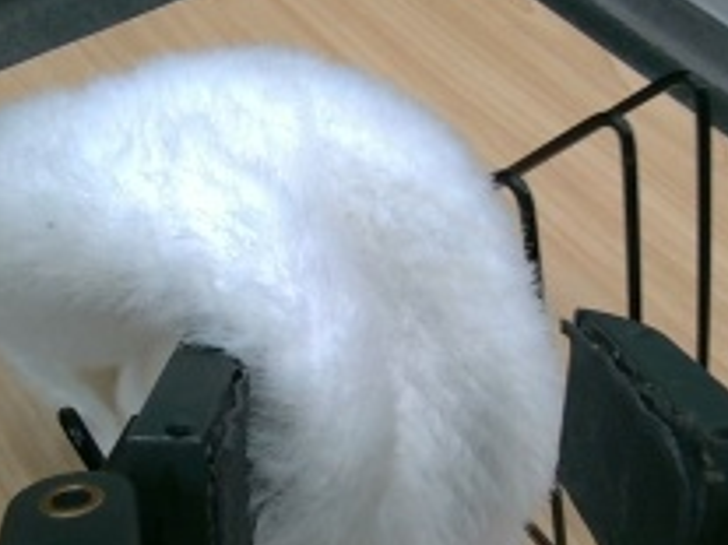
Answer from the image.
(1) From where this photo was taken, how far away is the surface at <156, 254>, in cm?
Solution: approx. 11 centimetres
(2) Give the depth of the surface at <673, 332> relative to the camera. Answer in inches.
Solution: approx. 14 inches
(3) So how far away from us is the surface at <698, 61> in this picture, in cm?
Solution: approx. 140 centimetres
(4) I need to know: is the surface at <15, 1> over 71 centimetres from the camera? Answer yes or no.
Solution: yes
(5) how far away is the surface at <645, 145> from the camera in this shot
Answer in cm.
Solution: approx. 42 centimetres
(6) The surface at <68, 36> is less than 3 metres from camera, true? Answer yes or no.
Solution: yes
